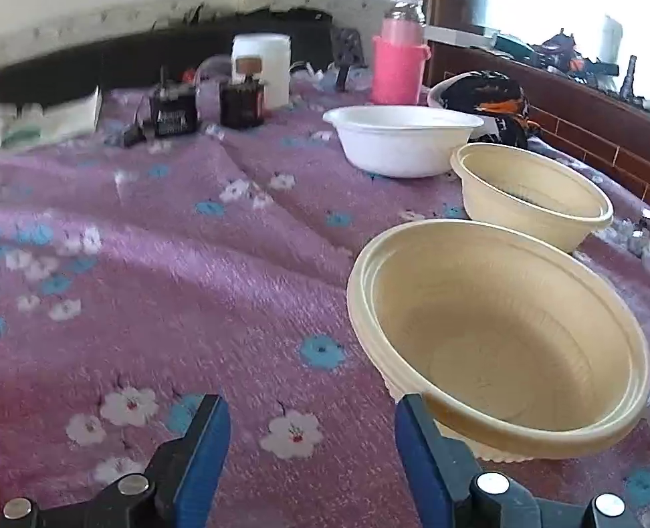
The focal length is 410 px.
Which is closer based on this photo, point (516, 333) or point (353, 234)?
point (516, 333)

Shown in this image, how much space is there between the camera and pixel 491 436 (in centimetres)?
11.1

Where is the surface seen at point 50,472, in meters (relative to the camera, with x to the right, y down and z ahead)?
(-0.114, 0.084, 0.125)

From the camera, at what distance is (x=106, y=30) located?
1.328m

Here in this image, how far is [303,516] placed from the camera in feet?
0.423

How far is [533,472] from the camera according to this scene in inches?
5.69

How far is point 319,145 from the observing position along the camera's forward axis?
0.436 m

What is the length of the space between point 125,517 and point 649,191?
116.1cm

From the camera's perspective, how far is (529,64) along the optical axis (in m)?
1.064

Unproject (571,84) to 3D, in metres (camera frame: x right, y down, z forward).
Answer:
(0.682, -0.511, 0.915)

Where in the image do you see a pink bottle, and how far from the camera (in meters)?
(399, 64), 0.577 meters

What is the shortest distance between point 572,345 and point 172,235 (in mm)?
254

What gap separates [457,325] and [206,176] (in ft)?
0.847

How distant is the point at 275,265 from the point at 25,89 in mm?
1555

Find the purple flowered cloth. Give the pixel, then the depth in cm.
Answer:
(155, 275), 23.9 cm

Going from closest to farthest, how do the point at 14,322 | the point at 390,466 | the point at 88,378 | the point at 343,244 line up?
the point at 390,466 → the point at 88,378 → the point at 14,322 → the point at 343,244

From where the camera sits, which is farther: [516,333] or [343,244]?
[343,244]

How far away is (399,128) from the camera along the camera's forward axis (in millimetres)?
312

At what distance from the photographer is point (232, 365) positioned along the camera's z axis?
0.615 feet
